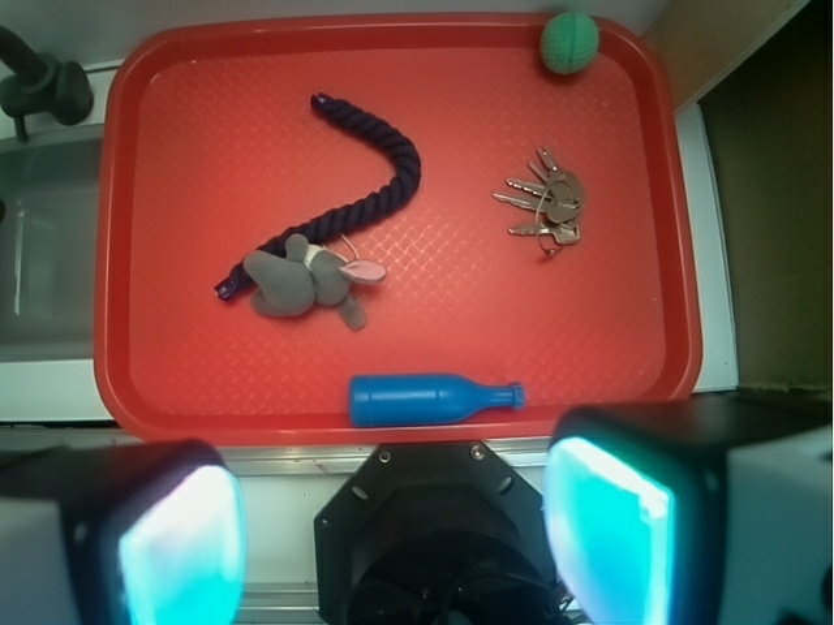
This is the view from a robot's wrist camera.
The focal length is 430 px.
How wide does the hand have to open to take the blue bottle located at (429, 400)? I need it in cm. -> approximately 3.2 centimeters
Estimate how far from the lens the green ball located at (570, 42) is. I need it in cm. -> approximately 28.6 centimeters
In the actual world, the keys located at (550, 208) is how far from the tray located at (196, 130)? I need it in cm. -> approximately 26.3 centimeters
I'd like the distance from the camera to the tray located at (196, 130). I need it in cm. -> approximately 30.6 centimeters
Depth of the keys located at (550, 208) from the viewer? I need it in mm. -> approximately 303 millimeters
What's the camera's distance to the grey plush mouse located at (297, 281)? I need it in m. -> approximately 0.277 meters
